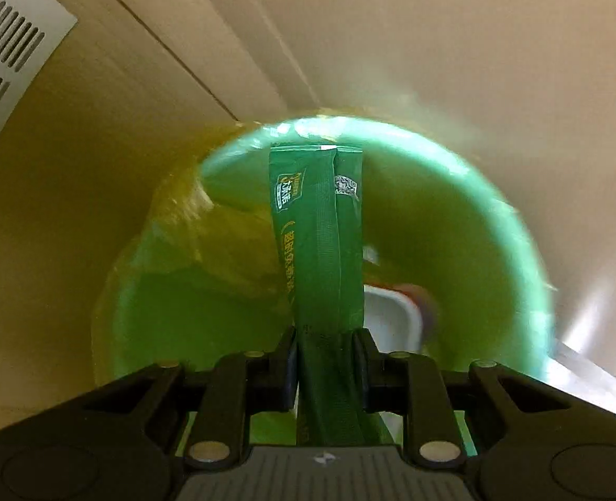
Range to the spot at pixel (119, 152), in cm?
Looks like 27.9 cm.
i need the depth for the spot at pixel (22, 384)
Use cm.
Its depth is about 27.5 cm.
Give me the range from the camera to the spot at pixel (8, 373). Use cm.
25.9 cm.
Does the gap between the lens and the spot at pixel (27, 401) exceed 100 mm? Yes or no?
yes
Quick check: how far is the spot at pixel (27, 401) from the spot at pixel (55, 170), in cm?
Looks like 22.6 cm.
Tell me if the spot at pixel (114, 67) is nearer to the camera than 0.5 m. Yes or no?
yes
